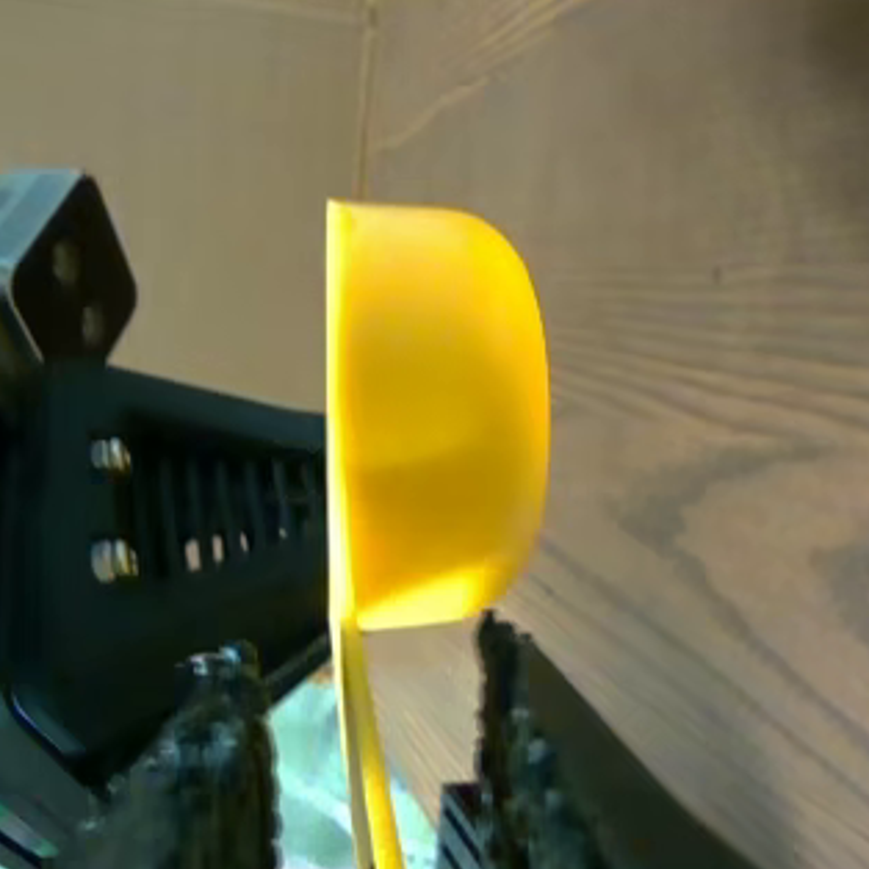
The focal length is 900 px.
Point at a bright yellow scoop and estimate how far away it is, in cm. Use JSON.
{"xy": [435, 319], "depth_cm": 10.4}
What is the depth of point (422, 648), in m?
0.577
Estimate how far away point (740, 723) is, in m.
0.277
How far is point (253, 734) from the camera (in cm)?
8.6
